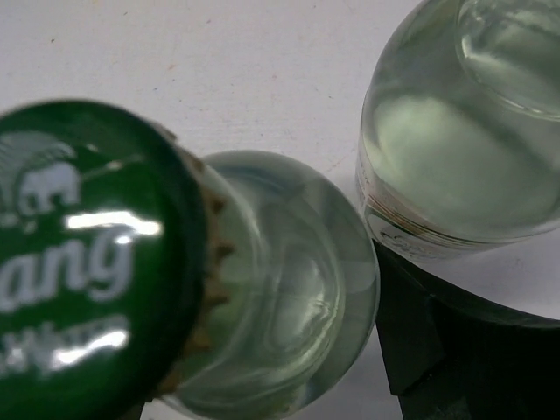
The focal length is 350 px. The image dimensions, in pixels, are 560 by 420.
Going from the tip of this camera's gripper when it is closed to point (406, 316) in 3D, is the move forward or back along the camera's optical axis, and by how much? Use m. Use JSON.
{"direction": "back", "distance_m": 0.055}

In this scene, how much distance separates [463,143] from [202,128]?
180mm

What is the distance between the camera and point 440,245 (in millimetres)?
105

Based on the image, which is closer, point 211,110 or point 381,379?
point 381,379

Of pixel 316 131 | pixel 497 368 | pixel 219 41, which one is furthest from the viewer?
pixel 219 41

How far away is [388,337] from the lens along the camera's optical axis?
0.112 metres

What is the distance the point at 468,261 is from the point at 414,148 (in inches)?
5.05

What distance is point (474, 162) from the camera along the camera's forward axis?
0.215 ft

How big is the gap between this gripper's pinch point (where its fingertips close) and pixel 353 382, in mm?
82

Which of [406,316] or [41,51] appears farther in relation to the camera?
[41,51]

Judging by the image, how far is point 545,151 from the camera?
6.1 centimetres

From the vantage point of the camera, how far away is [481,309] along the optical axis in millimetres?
76

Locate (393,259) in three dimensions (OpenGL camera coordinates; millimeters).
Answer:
(36, -17, -117)

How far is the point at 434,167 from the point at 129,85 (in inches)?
8.99

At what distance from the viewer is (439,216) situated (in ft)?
0.265

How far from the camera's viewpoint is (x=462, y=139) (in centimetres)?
6.4

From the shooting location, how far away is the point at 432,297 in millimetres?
84

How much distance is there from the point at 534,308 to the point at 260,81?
0.195 metres

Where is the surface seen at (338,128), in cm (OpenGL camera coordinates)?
(3.0, 4.7, -20.2)

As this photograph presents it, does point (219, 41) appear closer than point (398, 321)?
No

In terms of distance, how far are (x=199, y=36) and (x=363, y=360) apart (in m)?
0.227

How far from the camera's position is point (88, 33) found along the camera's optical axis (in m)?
0.253

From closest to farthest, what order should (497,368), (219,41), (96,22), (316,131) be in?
(497,368)
(316,131)
(219,41)
(96,22)

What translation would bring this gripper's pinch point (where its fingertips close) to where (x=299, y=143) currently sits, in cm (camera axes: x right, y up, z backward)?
(1.3, 5.6, -5.4)

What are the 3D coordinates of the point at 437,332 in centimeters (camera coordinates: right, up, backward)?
(3.3, -2.7, -7.5)

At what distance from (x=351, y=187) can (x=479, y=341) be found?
0.453 feet

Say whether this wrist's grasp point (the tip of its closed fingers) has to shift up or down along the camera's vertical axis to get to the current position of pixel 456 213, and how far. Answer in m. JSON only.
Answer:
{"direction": "up", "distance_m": 0.017}
